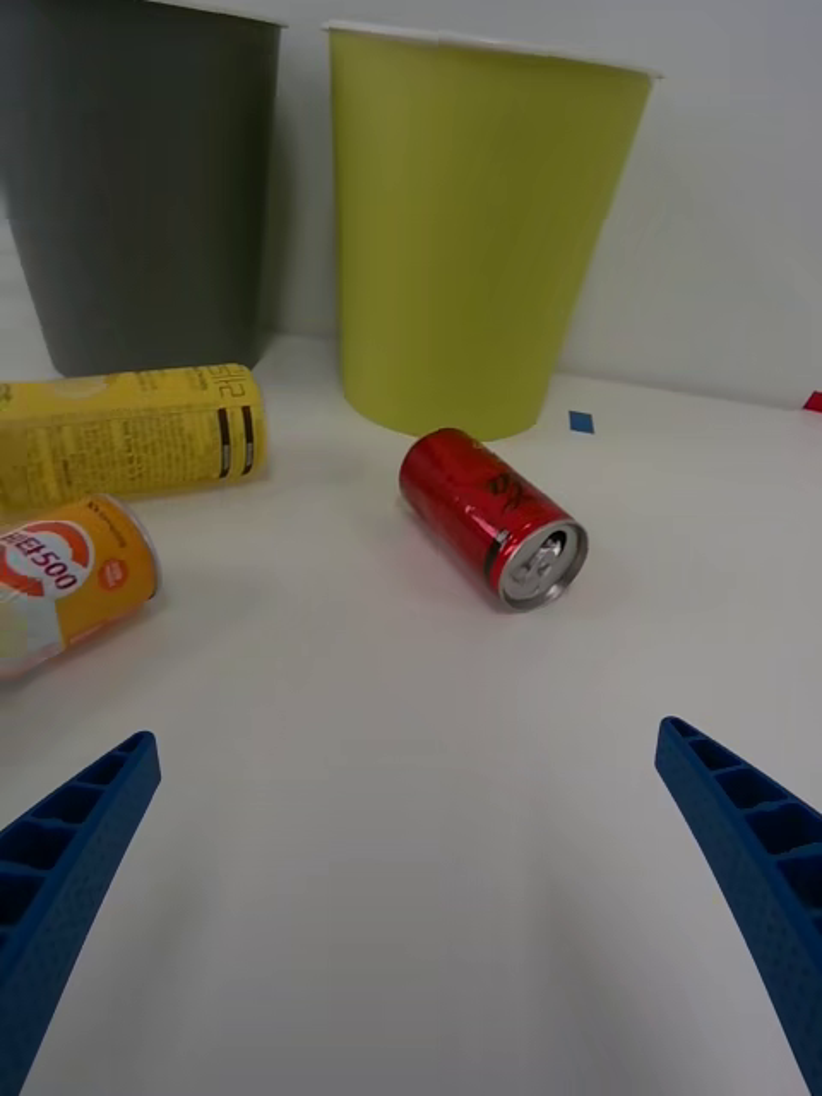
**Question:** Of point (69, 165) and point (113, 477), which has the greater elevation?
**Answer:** point (69, 165)

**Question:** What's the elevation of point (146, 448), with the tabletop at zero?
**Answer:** 3.8 cm

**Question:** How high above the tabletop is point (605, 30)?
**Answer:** 25.0 cm

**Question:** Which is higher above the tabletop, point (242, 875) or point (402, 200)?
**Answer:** point (402, 200)

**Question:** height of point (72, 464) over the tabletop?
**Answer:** 3.5 cm

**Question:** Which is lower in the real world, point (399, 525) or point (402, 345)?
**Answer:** point (399, 525)

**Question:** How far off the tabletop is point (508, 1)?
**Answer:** 25.8 cm

